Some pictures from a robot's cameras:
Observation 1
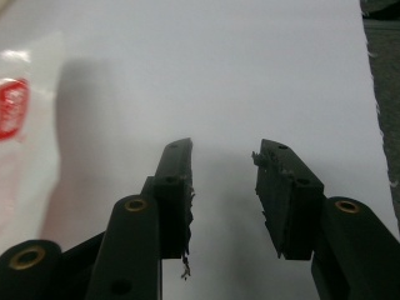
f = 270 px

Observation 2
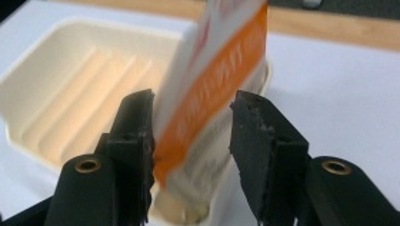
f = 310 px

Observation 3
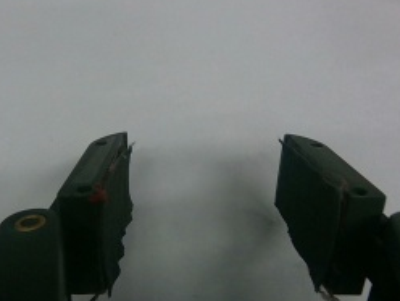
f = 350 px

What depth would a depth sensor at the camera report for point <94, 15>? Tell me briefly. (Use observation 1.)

22.5 centimeters or so.

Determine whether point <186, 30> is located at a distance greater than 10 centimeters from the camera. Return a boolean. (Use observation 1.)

True

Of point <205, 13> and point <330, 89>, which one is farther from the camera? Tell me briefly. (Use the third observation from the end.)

The farther one is point <205, 13>.

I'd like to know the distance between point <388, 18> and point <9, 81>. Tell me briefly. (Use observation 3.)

The distance is about 16.8 centimeters.

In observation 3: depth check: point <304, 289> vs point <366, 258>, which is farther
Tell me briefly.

My answer is point <304, 289>.

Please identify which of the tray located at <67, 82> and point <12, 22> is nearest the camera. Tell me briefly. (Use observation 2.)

Should be the tray located at <67, 82>.

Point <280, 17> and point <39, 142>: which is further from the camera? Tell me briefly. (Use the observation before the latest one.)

Point <280, 17>, by depth.

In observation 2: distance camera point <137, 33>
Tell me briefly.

I'd estimate 28.5 centimeters.

